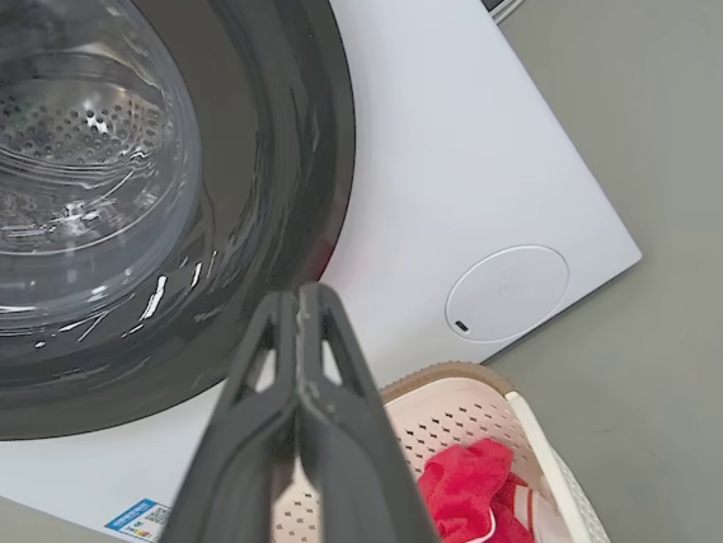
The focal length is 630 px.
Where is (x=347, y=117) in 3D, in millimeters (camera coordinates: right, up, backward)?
(-7, 94, -383)

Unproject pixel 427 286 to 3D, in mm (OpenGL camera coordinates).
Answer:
(55, -13, -534)

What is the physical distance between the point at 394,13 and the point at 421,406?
0.960ft

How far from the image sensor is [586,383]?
0.552 meters

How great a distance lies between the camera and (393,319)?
0.553 m

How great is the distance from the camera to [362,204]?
46.2cm

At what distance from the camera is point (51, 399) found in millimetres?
501

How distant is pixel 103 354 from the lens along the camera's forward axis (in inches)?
19.22

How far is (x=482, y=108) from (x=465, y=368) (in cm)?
18.3

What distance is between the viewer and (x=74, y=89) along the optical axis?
0.410 meters

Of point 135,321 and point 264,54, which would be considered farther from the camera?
point 135,321

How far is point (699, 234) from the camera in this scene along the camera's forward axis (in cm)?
54.9

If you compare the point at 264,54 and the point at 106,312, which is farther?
the point at 106,312

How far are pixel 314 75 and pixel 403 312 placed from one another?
250 mm

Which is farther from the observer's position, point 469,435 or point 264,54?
point 469,435

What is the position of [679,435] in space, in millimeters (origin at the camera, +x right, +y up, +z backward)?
(227, -116, -492)

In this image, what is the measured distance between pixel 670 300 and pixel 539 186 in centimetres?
15.3

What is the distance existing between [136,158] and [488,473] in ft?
1.130

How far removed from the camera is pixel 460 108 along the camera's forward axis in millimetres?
424

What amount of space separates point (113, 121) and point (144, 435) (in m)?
0.302

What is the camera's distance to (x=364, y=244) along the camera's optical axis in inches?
19.25
